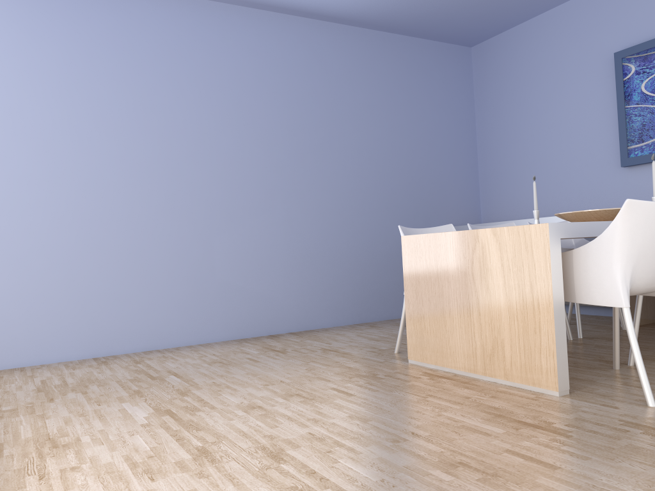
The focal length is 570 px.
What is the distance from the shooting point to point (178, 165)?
4.32 m

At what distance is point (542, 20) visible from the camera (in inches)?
201

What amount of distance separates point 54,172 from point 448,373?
293 centimetres

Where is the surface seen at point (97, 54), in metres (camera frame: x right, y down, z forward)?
(-1.65, -1.37, 4.06)

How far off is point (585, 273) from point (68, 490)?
81.2 inches

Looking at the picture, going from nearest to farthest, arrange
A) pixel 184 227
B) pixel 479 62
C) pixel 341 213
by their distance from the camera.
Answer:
1. pixel 184 227
2. pixel 341 213
3. pixel 479 62

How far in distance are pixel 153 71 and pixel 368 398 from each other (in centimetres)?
305

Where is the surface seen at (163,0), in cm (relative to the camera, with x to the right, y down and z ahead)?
(-125, -187, 431)

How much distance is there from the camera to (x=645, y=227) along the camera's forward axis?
2238 mm

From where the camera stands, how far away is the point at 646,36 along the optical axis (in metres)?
4.30

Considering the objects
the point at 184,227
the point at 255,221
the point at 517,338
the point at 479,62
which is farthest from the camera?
the point at 479,62

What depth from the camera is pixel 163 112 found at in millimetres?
4278

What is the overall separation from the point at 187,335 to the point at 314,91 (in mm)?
2322

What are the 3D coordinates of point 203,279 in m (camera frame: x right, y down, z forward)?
(-0.96, 0.26, 4.38)

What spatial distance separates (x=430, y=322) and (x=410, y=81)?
316cm

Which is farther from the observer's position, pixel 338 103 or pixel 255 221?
pixel 338 103

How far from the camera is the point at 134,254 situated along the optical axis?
413cm

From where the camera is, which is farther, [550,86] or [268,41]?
[550,86]

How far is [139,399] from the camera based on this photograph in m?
2.67

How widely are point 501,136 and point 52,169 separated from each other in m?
4.01

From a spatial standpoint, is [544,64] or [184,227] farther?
[544,64]

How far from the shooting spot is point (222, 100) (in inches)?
178

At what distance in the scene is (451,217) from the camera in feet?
18.6
